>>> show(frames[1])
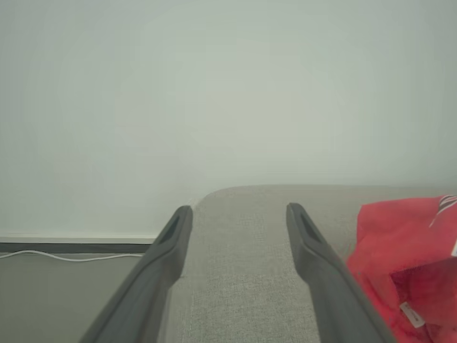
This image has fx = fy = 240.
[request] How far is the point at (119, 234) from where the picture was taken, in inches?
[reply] Around 27.2 inches.
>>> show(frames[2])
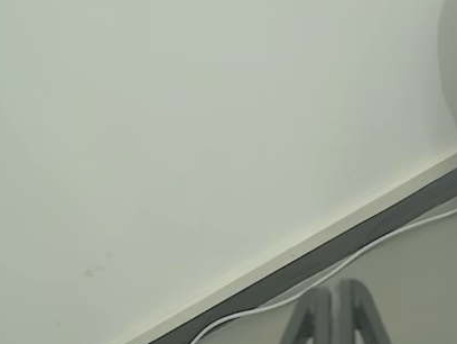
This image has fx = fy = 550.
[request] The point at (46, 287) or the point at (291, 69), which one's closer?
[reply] The point at (291, 69).
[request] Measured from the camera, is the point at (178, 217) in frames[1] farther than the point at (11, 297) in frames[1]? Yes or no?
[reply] No.
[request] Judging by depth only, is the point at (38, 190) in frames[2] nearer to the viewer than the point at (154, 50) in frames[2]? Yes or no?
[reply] No.
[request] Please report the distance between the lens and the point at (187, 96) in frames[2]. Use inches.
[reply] Around 27.8 inches.
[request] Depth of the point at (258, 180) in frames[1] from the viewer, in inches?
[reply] Around 24.1 inches.
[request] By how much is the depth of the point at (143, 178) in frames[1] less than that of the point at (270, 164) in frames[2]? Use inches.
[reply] 6.4 inches.
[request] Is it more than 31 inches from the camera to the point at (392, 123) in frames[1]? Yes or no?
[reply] No.
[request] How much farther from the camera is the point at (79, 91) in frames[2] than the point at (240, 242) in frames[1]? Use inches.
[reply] 15.8 inches.
